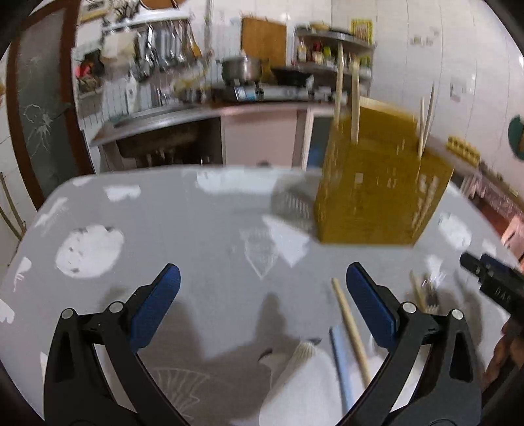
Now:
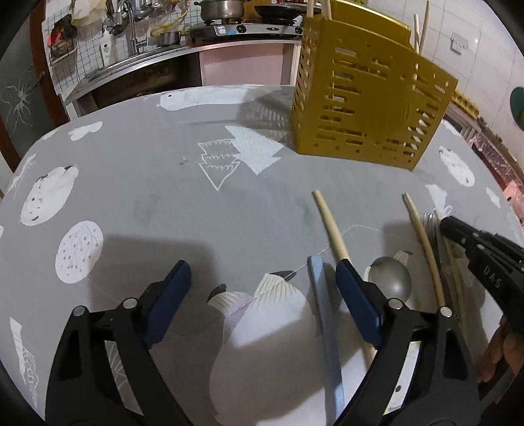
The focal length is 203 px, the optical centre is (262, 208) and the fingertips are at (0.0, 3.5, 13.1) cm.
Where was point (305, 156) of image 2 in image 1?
[327, 245]
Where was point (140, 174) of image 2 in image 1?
[192, 256]
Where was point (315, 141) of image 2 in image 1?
[335, 234]
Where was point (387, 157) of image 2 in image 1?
[392, 240]
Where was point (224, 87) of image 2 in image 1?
[254, 173]
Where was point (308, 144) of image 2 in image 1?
[330, 235]
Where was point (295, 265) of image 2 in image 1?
[321, 334]
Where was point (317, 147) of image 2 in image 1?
[336, 237]
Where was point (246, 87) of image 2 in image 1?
[275, 177]
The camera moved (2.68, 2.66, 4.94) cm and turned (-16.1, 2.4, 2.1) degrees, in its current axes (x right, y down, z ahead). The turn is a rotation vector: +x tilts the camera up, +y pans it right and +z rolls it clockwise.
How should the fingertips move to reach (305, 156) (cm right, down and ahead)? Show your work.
Match in image 1: (327, 245)
Lens distortion: too large to triangulate
Depth ≈ 18.7 cm
Right of the camera ≈ 4.2 cm
Down from the camera ≈ -5.0 cm
Offset = (right, down, depth) - fingertips = (4.2, -5.0, 18.7) - (0.0, 3.5, 13.1) = (4.2, -8.5, 5.6) cm
If I closed now, would that point be between the fingertips? no
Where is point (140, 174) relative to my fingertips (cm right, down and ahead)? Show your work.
Match in image 1: (192, 256)
Lens distortion: too large to triangulate
Depth ≈ 16.0 cm
Right of the camera ≈ -11.2 cm
Down from the camera ≈ -3.1 cm
Offset = (right, down, depth) - fingertips = (-11.2, -3.1, 16.0) - (0.0, 3.5, 13.1) = (-11.2, -6.6, 2.9) cm
If I closed now, would that point be between the fingertips? no
